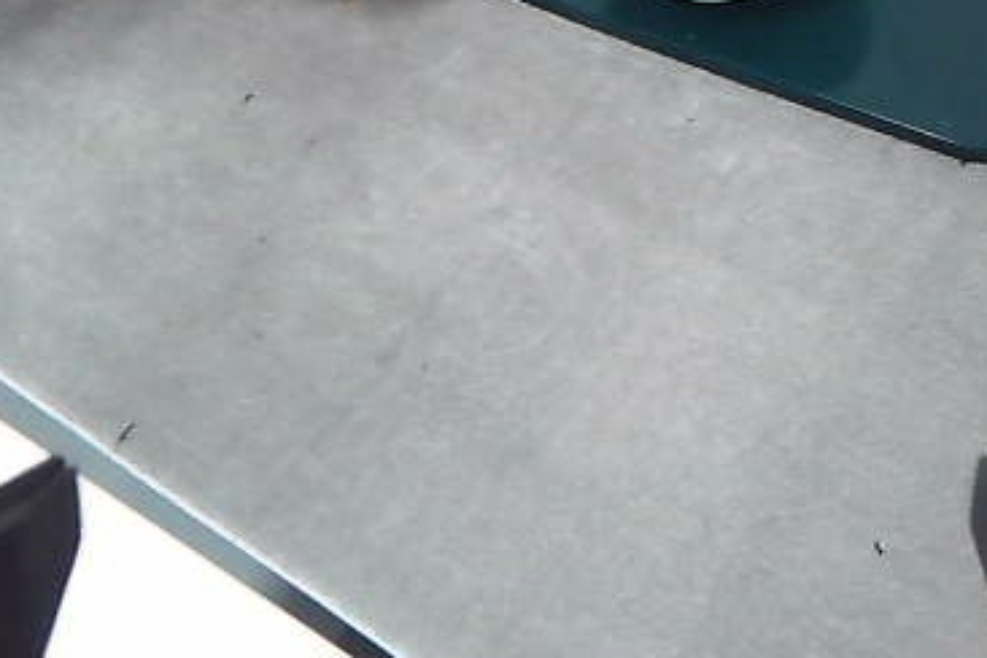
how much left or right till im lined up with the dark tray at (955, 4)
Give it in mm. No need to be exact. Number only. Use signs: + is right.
172
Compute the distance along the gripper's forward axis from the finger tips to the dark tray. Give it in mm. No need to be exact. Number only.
379
